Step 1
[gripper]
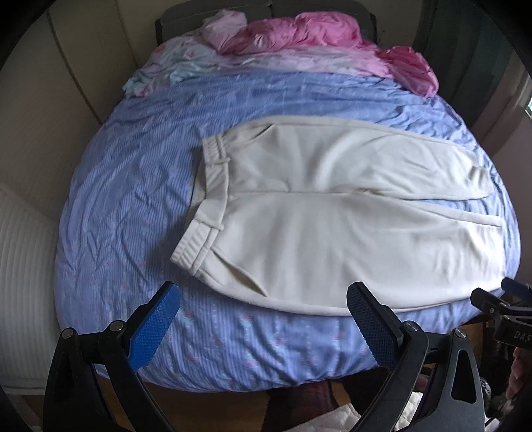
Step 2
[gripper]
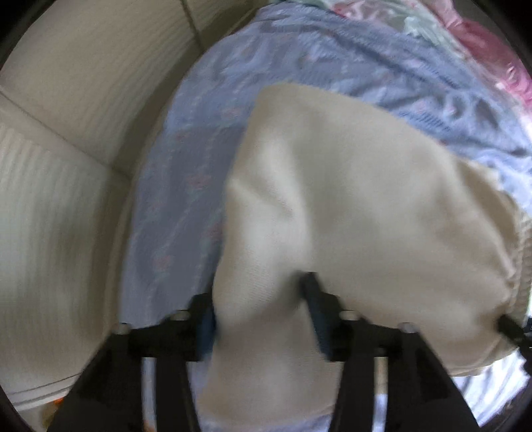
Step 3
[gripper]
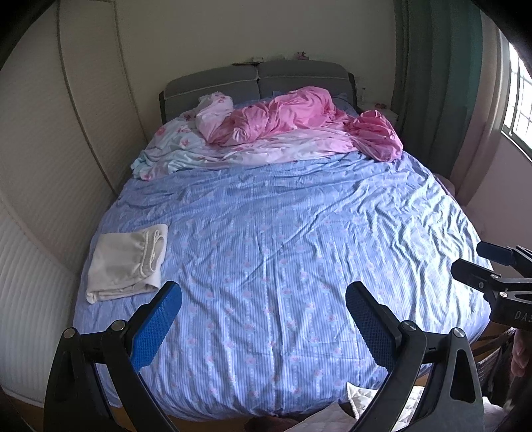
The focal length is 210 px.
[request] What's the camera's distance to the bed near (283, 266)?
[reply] roughly 54.4 centimeters
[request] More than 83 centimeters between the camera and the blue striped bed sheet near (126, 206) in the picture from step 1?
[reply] no
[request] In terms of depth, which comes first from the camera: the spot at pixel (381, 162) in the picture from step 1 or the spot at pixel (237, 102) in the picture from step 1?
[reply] the spot at pixel (381, 162) in the picture from step 1
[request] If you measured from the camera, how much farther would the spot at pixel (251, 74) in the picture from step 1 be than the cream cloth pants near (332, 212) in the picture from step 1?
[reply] roughly 20.2 centimeters
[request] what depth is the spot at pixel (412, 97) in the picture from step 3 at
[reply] roughly 132.1 centimeters
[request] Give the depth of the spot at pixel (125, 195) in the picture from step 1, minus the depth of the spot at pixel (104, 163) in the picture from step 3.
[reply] -86.2 centimeters
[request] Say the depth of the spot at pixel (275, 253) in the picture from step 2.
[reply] roughly 10.7 centimeters
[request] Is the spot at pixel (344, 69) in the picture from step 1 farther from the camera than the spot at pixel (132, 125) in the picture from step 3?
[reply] no
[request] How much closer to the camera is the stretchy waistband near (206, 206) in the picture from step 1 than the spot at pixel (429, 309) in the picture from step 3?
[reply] 5.7 centimeters
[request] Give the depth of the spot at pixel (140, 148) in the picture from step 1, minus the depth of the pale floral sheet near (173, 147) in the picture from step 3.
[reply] -54.5 centimeters
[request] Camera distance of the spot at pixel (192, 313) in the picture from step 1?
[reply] roughly 31.0 centimeters
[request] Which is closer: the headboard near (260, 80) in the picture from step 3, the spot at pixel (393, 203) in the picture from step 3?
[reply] the spot at pixel (393, 203) in the picture from step 3
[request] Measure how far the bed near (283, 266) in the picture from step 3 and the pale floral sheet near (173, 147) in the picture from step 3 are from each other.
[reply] roughly 90.2 centimeters
